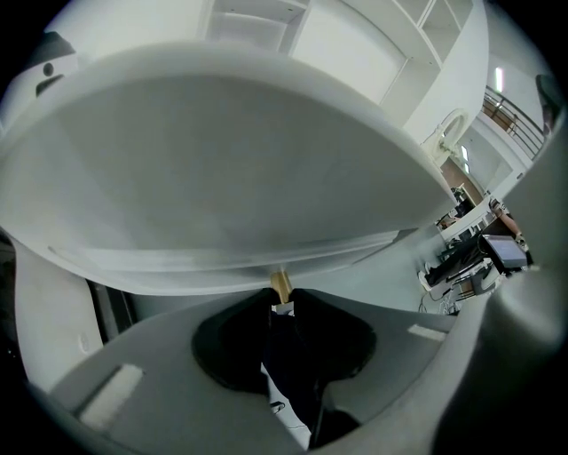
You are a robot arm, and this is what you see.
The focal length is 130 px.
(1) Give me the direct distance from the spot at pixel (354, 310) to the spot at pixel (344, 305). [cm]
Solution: 0.7 cm
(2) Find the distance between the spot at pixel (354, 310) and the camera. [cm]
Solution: About 5.4 cm.
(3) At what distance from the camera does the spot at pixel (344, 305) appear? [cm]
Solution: 6.1 cm from the camera.
